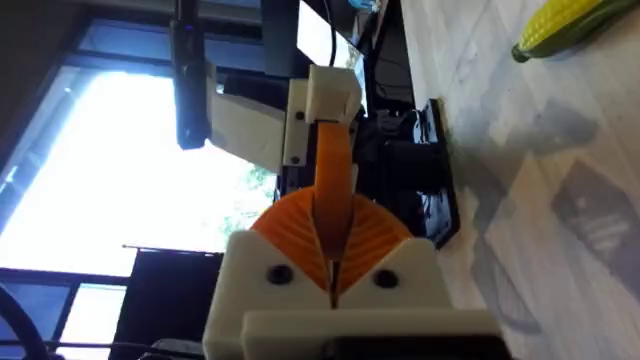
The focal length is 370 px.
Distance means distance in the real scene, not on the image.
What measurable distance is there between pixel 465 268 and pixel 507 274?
0.072 m

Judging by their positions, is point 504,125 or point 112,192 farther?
point 112,192

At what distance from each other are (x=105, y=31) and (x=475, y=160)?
3.701m

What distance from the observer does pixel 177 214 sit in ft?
8.003

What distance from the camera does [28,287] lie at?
79.02 inches

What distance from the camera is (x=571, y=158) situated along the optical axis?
250 mm

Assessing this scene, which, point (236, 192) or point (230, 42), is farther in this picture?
point (230, 42)

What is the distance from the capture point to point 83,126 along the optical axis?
2.672 meters

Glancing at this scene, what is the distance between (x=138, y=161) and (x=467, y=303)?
105.64 inches

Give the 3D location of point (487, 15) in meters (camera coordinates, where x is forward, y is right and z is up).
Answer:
(0.391, 0.174, 0.170)

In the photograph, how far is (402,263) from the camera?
12.5cm

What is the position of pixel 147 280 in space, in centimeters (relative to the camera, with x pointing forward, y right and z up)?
(169.0, -82.0, -49.0)

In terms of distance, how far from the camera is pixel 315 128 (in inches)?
11.66

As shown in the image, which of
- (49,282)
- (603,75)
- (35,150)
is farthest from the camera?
(35,150)

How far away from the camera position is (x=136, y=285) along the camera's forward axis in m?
1.671

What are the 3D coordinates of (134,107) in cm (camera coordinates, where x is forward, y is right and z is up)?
(284.9, -148.4, 52.4)

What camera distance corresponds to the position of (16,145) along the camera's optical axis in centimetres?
235.3

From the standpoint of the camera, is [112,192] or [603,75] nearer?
[603,75]

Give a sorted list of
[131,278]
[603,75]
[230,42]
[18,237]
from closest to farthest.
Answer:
[603,75] → [131,278] → [18,237] → [230,42]

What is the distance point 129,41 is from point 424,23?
3.321 m

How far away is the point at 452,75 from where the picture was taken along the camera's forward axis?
18.21 inches

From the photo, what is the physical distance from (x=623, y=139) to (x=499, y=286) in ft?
0.517

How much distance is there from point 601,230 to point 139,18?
379.7 cm
